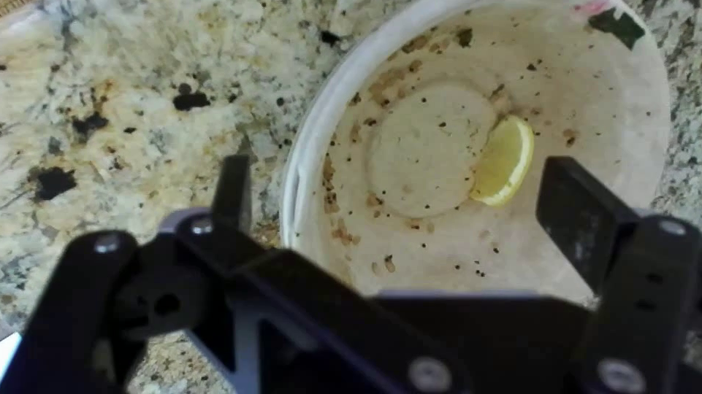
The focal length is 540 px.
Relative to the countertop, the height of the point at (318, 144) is 2.3 inches.
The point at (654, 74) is 2.4 inches above the countertop.
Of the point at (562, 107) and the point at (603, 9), the point at (603, 9) is higher.
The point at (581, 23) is 2.0 inches above the countertop.
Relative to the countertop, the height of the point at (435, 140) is 0.0 inches.
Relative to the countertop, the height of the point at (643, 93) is 2.2 inches.
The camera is 10.2 inches above the countertop.
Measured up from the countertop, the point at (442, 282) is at 0.9 inches.
